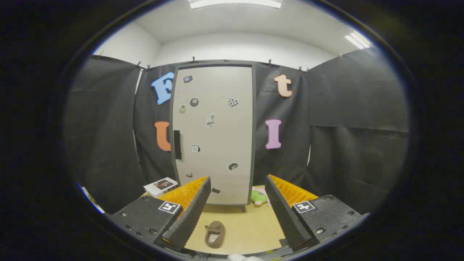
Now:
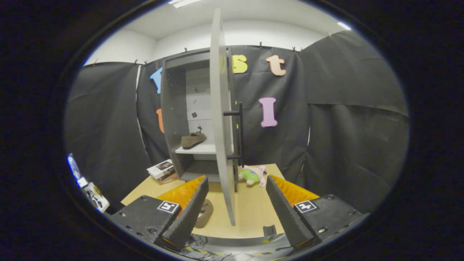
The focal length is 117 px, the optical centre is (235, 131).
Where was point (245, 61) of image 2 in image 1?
[253, 79]
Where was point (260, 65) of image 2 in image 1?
[268, 84]
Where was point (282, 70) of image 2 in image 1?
[289, 91]
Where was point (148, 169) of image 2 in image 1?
[145, 187]
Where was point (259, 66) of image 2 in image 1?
[266, 86]
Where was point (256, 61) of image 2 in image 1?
[264, 80]
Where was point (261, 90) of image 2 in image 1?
[268, 111]
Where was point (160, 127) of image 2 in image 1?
[158, 140]
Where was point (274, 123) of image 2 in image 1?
[278, 145]
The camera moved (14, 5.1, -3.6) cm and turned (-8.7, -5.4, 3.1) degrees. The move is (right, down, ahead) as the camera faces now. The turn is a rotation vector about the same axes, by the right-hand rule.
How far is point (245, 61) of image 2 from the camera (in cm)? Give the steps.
Same point in image 1: (253, 79)
Lens distortion: too large to triangulate
Estimated depth ≈ 95.8 cm
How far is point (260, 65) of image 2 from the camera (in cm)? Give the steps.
Same point in image 1: (268, 84)
Lens distortion: too large to triangulate
Estimated depth ≈ 95.2 cm
